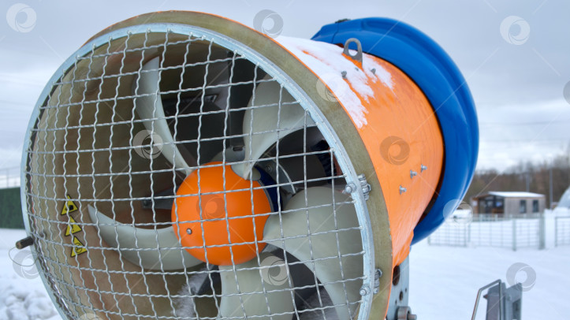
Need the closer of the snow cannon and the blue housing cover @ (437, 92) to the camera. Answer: snow cannon
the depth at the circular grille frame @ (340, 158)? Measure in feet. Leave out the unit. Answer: 4.9
